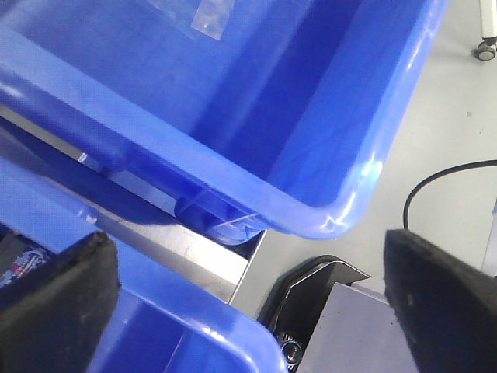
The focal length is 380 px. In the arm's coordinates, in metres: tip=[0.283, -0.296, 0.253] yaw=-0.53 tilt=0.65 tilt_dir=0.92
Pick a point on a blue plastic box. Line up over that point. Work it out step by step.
Blue plastic box: at (254, 112)
Where the gripper would land: (218, 281)
Gap right in the image: about 0.026 m
Gap up in the image: about 0.146 m
Image right, in the arm's axes = (cos(yaw), sin(yaw)) = (cos(-0.53), sin(-0.53)) = (0.863, -0.506)
Image up, in the arm's axes = (-sin(yaw), cos(yaw)) = (0.506, 0.863)
Move = gap right * image right + gap up * image up = 0.026 * (0.863, -0.506) + 0.146 * (0.506, 0.863) = (0.096, 0.113) m
Target = tip + move = (0.283, -0.296) + (0.096, 0.113) = (0.379, -0.183) m
Length of the move = sqrt(0.096^2 + 0.113^2) = 0.148 m
Lined up before moving (within 0.02 m)? 0.148 >= 0.02, so no
